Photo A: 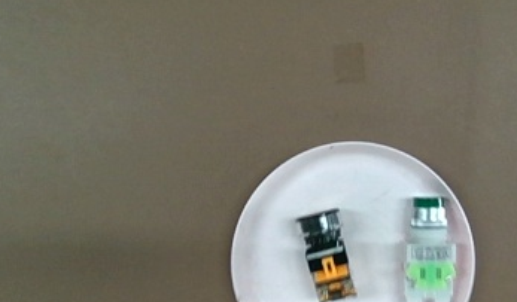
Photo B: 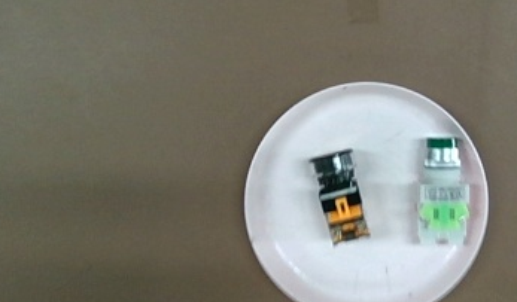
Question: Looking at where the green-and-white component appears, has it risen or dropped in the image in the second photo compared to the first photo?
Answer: Risen

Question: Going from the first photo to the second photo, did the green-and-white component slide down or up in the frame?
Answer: Up

